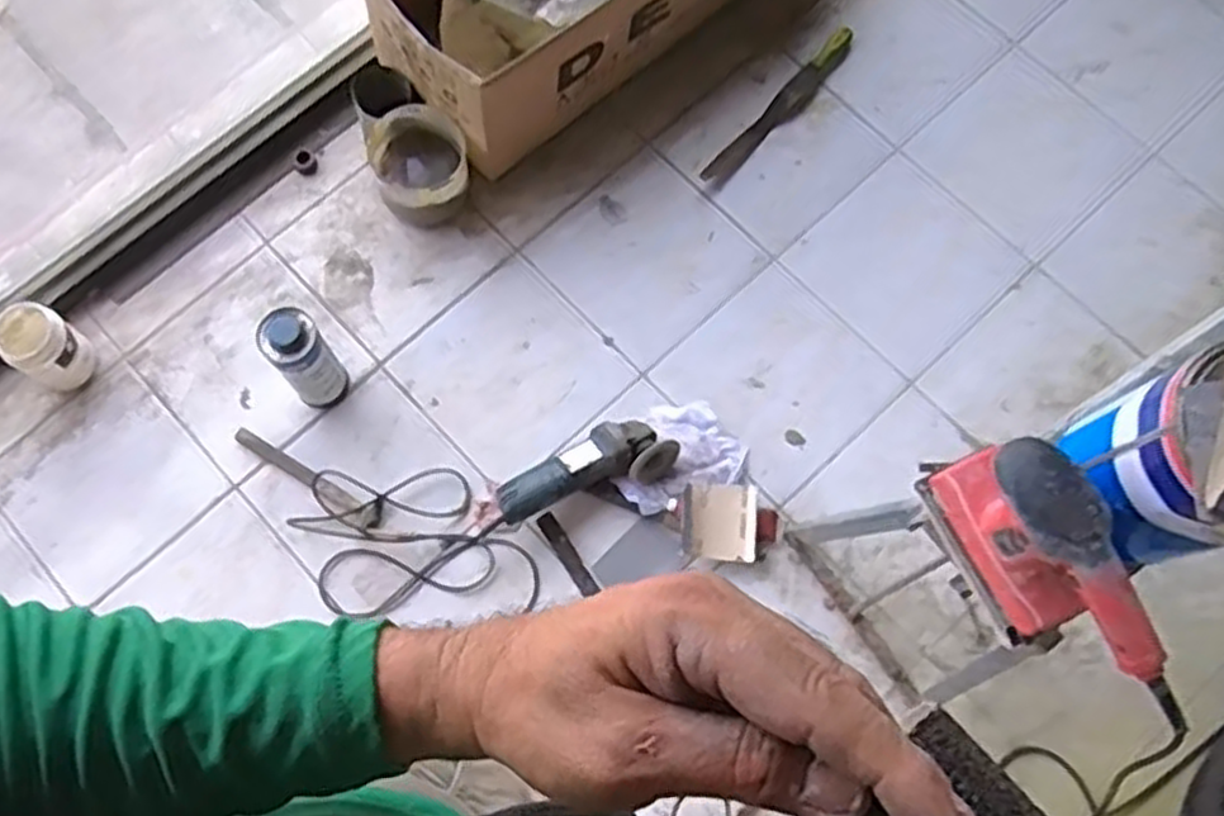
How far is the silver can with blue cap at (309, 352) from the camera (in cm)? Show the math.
Opposite edges: (267, 313), (342, 401)
Physical span ≈ 18.4 cm
Span in the image = √((342 - 267)² + (401 - 313)²) = 116 px
Focal length ≈ 920 px
Distance from the camera = focal length · physical span / span in the image = 920 · 18.4 / 116 = 145.9 cm
